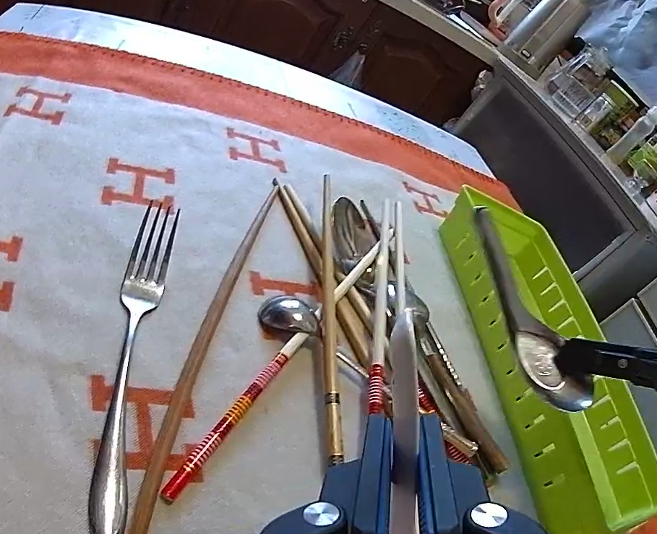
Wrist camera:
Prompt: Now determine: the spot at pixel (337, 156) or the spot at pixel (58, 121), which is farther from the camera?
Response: The spot at pixel (337, 156).

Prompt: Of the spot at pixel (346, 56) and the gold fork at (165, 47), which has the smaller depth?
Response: I can't see the gold fork here.

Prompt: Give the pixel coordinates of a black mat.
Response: I don't see any black mat in this image.

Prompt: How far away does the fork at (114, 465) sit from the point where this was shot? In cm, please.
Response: 14.6 centimeters.

